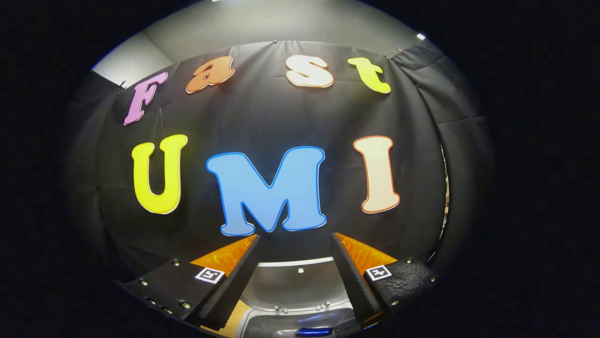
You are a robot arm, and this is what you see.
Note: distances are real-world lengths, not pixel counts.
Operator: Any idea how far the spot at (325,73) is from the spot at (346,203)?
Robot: It's about 56 cm.
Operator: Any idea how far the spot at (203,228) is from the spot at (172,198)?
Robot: It's about 15 cm.
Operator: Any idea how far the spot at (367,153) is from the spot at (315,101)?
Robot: It's about 27 cm.
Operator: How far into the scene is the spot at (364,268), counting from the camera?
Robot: I'd estimate 7 cm.
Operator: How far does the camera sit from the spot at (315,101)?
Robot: I'd say 46 cm.
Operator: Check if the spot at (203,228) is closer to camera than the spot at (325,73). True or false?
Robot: true
